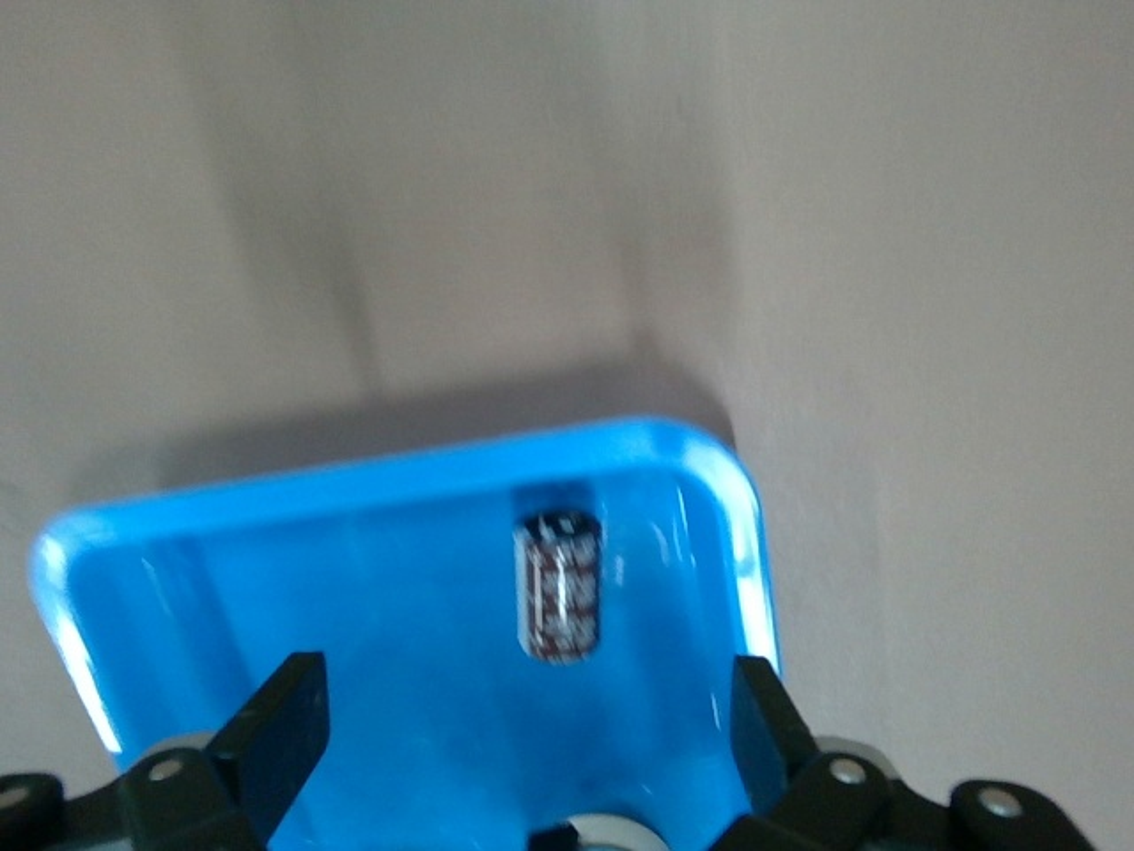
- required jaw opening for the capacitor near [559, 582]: 28 mm
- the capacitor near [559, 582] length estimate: 53 mm
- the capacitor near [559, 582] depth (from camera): 230 mm
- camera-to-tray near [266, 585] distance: 274 mm
